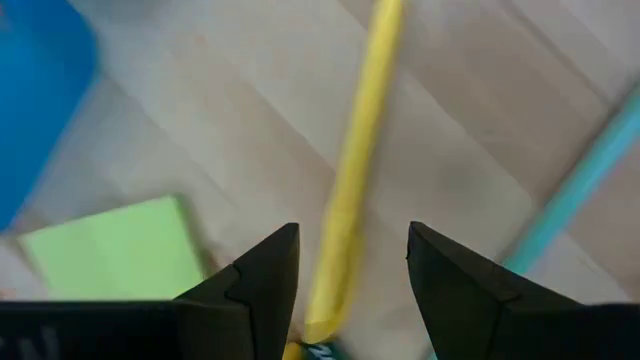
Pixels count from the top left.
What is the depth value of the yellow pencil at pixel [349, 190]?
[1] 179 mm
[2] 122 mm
[2]
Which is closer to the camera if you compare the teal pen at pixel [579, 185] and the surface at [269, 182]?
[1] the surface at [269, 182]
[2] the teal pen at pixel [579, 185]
[2]
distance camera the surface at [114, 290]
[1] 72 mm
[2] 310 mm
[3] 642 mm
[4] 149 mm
[4]
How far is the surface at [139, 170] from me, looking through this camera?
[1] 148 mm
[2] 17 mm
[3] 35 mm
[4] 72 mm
[1]
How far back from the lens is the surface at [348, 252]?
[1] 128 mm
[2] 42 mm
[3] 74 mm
[1]
